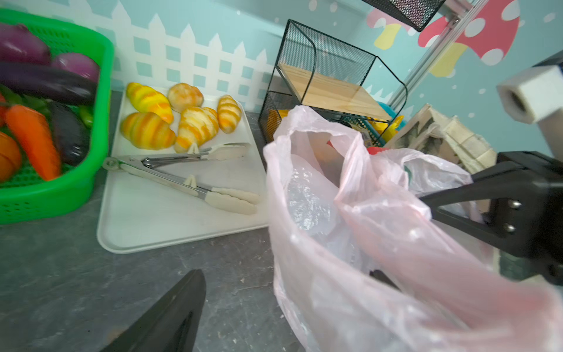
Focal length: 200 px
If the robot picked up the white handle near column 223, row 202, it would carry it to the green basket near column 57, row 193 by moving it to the left in the frame.
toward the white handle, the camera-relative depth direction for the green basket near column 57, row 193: farther
